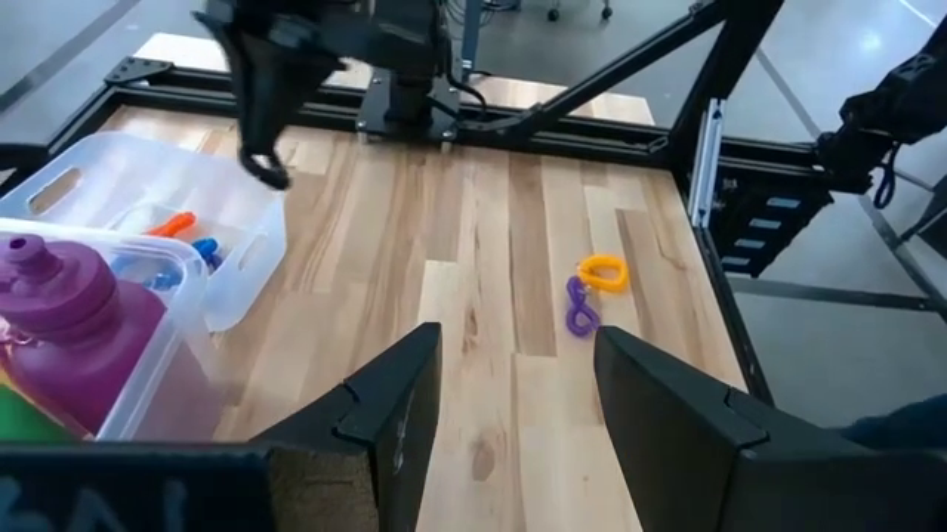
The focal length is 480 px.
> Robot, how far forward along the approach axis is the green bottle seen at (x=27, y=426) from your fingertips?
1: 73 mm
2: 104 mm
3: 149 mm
2: 104 mm
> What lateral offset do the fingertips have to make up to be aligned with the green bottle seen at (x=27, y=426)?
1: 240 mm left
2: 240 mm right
1: 240 mm left
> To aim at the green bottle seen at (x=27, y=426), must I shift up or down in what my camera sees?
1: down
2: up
1: down
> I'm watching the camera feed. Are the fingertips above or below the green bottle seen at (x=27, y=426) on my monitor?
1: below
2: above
2: above
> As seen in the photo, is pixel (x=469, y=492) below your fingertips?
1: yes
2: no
1: yes
